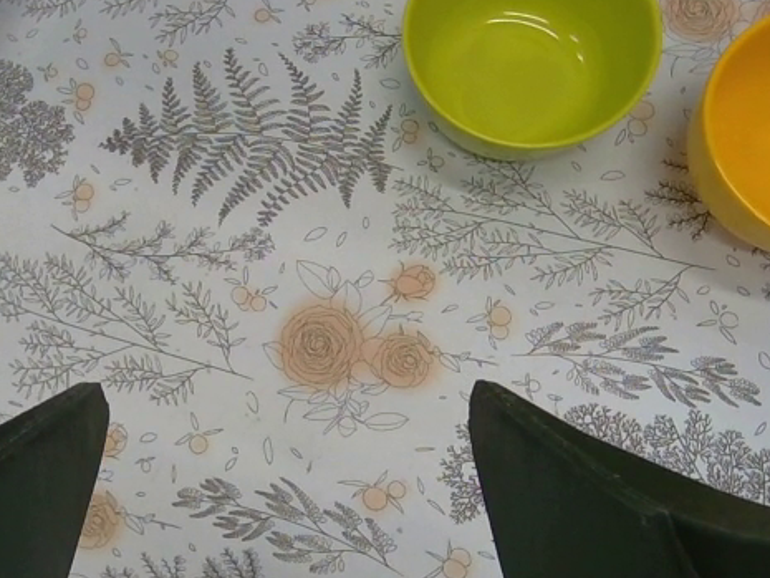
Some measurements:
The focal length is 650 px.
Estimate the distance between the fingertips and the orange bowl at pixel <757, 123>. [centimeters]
roughly 29.5 cm
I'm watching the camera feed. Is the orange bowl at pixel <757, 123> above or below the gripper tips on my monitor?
above
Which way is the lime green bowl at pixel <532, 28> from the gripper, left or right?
right
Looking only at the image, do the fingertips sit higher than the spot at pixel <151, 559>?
yes
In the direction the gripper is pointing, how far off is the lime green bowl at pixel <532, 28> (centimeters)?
roughly 24.3 cm
